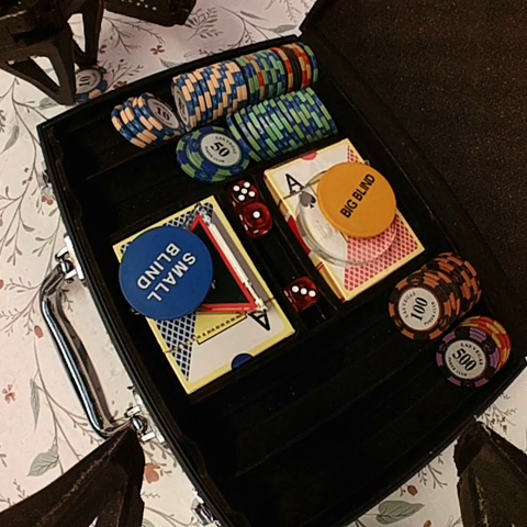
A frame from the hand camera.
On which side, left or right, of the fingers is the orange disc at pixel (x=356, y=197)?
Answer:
right
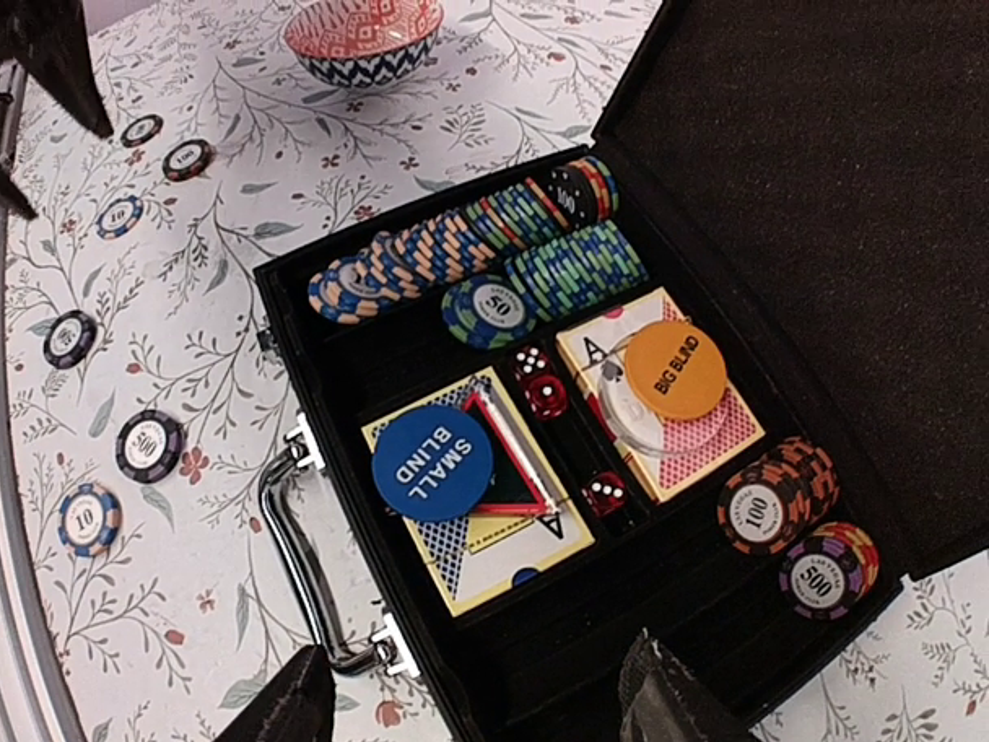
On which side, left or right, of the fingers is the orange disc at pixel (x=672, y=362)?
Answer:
right
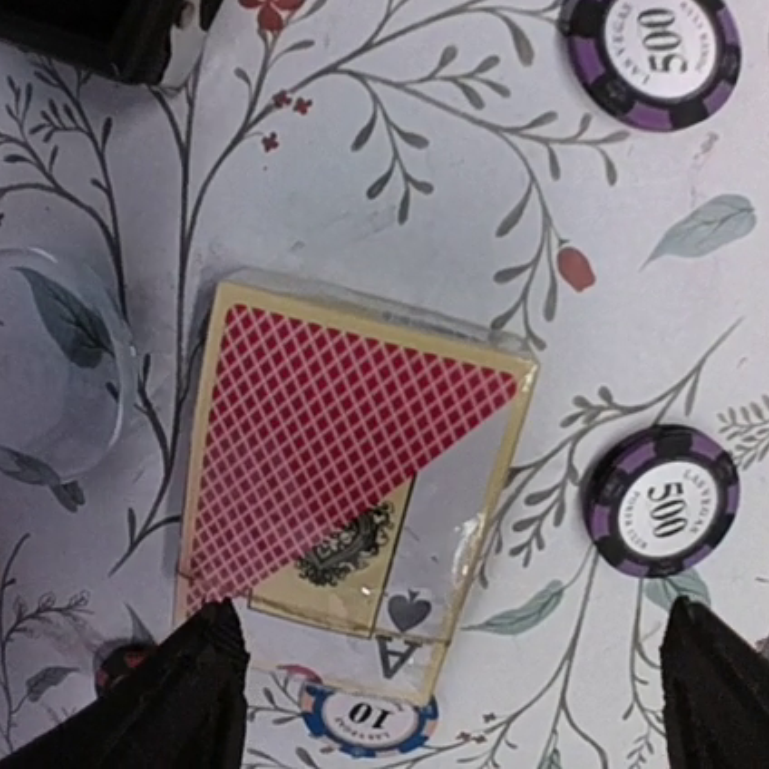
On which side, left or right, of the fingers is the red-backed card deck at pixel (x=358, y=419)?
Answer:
left
